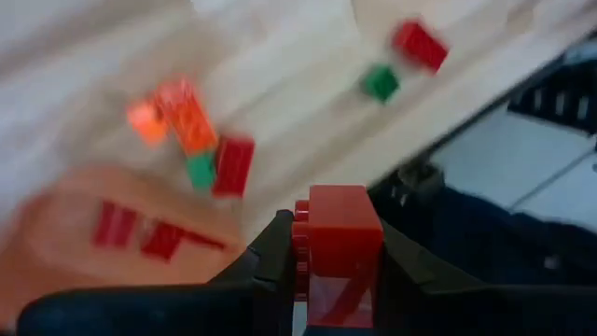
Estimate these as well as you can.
Query: Width of the green brick at (380, 83) greater than 0.02 m? Return JSON.
Result: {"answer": true}
Query: Estimate the camera's range to the green brick at (380, 83). (in m) Round it. Return JSON.
Result: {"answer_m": 0.33}
Query: Please check if the orange block at (177, 103)'s width goes beyond 0.01 m. Return JSON.
Result: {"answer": true}
Query: Pick the farther one: the red block at (422, 47) or the orange block at (177, 103). Return JSON.
Result: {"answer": "red block"}
Query: how wide would u say the red block at (422, 47) is
(in m) Round it. Return JSON.
Result: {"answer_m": 0.03}
